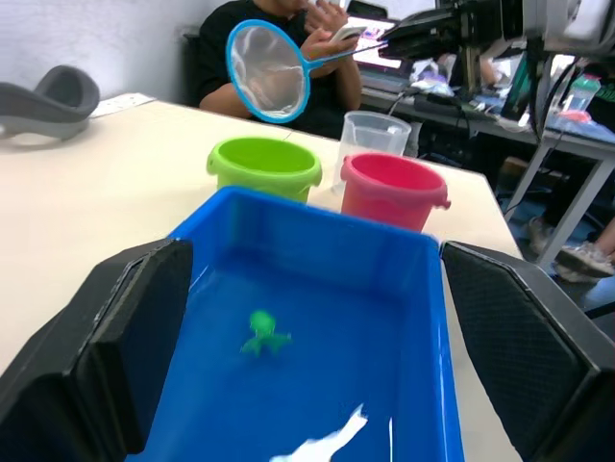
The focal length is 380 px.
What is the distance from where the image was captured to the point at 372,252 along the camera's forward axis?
32.9 centimetres

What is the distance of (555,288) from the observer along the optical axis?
6.6 cm

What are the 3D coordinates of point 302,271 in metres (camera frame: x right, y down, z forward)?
(-0.002, 0.043, 0.352)

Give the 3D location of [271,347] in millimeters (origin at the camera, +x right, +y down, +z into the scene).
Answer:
(-24, 89, 276)

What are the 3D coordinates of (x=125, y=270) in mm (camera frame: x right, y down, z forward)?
(-32, 8, 69)

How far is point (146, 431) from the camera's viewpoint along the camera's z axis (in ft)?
0.219

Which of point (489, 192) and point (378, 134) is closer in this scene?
point (378, 134)

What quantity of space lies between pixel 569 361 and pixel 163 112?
884 millimetres

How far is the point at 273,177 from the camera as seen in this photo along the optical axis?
35.7 cm

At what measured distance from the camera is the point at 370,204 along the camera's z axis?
40.2cm

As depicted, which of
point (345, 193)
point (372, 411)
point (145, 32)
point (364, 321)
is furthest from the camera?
point (145, 32)

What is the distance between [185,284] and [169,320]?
0.58 inches

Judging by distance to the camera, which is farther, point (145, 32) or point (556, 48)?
point (145, 32)

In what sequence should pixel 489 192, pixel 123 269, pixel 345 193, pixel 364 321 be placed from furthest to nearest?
1. pixel 489 192
2. pixel 345 193
3. pixel 364 321
4. pixel 123 269

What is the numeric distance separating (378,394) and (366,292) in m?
0.101

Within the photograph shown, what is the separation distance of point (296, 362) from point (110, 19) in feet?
2.848

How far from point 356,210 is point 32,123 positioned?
1.694ft

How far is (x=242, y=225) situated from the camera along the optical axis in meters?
0.355

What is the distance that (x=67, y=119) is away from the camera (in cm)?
60.3

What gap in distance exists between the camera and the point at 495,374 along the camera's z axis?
7.3 cm

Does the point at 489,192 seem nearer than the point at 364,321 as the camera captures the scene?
No

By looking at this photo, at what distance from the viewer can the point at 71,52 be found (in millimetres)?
746

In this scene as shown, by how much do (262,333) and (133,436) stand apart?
211 mm
